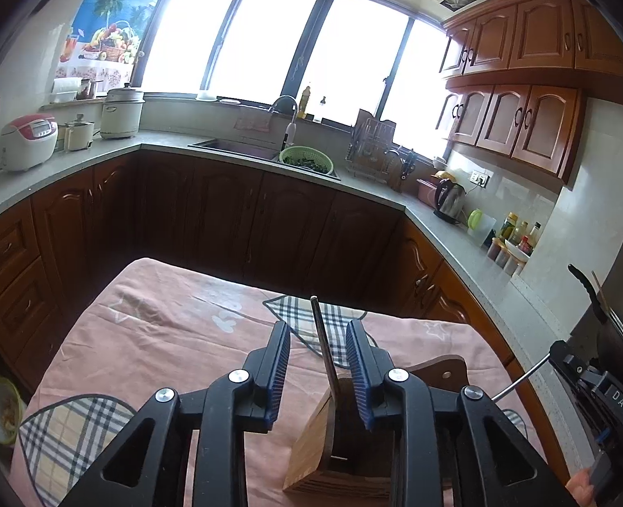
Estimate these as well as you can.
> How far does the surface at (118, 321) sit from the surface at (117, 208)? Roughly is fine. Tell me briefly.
Around 4 ft.
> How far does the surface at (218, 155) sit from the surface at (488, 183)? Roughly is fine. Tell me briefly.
Around 5 ft.
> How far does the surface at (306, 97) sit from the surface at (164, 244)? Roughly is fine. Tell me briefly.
Around 4 ft.
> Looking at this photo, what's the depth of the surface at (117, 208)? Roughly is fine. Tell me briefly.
3 ft or so.
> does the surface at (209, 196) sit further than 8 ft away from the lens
No.
